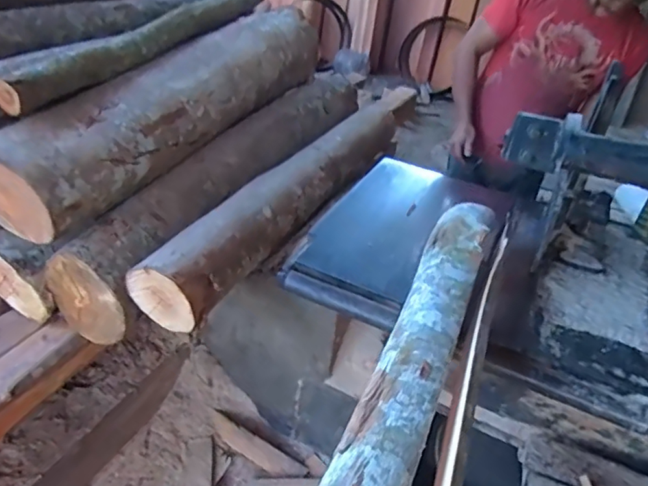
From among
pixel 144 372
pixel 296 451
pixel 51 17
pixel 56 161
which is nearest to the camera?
pixel 56 161

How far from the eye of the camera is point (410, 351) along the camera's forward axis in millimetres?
821

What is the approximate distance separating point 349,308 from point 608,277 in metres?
0.633

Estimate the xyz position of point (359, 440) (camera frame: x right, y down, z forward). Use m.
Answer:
(0.048, 0.270, 0.694)

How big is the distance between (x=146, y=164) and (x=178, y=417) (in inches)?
31.01

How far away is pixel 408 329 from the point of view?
87.9cm

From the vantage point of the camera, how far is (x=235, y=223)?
1135 millimetres

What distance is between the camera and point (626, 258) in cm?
131.5

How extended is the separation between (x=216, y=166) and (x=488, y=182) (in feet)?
3.110

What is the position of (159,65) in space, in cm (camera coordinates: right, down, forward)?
(-41.2, -44.3, 126.4)

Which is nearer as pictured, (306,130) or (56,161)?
(56,161)

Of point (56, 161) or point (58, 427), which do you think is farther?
point (58, 427)

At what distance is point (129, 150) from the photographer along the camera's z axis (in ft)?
3.613

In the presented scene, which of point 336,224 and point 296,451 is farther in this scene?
point 296,451

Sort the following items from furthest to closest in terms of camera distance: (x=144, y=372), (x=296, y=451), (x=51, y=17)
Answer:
(x=296, y=451) → (x=144, y=372) → (x=51, y=17)

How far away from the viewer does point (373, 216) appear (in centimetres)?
134.9

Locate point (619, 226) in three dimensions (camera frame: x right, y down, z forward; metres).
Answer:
(0.816, -0.045, 1.425)

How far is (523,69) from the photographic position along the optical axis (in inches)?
61.08

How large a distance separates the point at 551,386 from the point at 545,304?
0.215 m

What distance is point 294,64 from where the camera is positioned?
1645 mm

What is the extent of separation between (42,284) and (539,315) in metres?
1.097

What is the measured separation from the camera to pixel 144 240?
3.679 ft

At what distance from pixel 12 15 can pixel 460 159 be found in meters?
1.305
